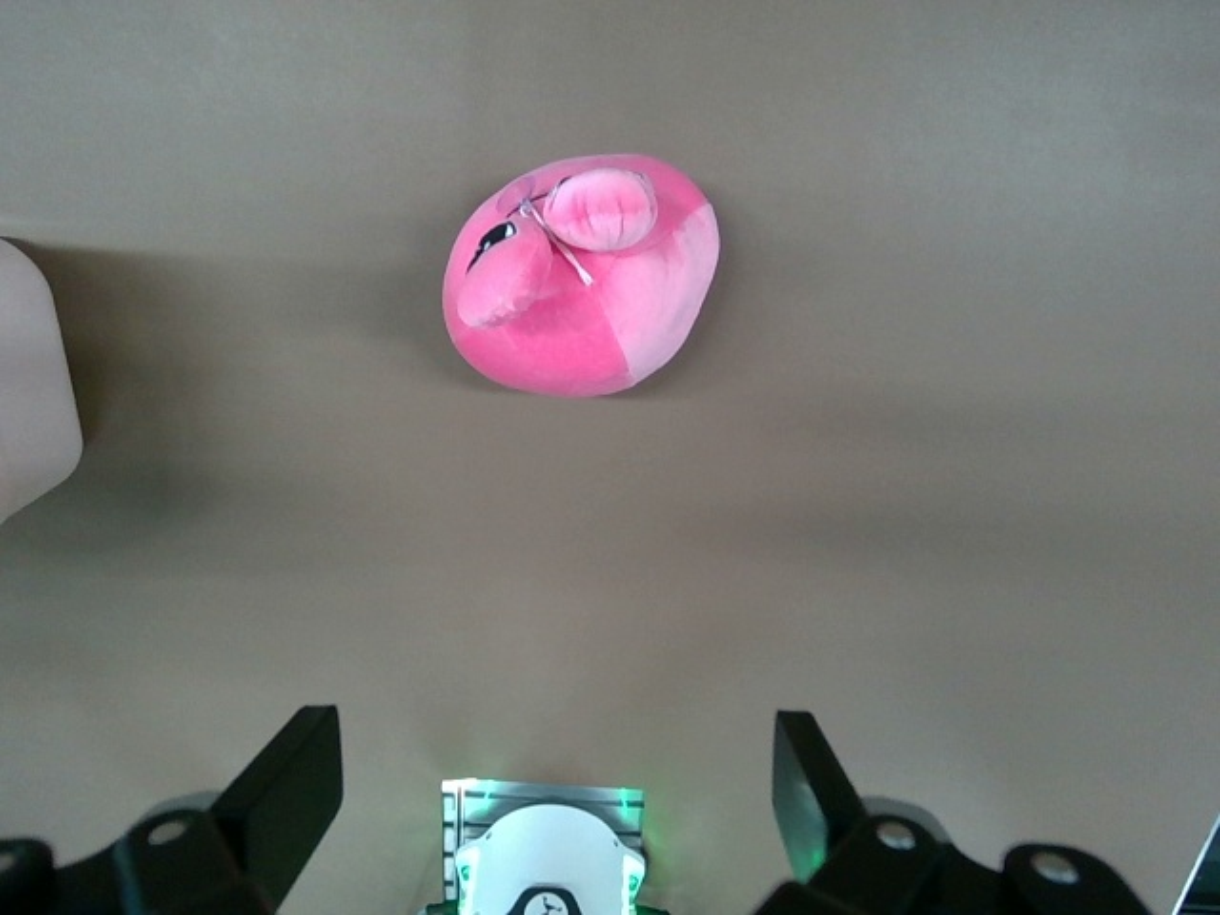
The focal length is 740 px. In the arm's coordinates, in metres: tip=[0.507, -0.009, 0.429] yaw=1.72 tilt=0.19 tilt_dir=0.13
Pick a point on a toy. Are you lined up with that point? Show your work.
Toy: pixel (578, 275)
Spot straight below the gripper: (596, 369)
Gap right in the image ≈ -0.005 m
Gap up in the image ≈ 0.081 m
Image right, in the arm's axes = (cos(yaw), sin(yaw)) = (cos(1.72), sin(1.72)) = (-0.149, 0.989)
Image up, in the arm's axes = (-sin(yaw), cos(yaw)) = (-0.989, -0.149)
Move = gap right · image right + gap up · image up = -0.005 · (-0.149, 0.989) + 0.081 · (-0.989, -0.149) = (-0.079, -0.017) m
Target = tip + move = (0.507, -0.009) + (-0.079, -0.017) = (0.428, -0.026) m
Distance to move = √((-0.079)² + (-0.017)²) = 0.081 m
Lined up (within 0.02 m)? 0.081 ≥ 0.02, so no
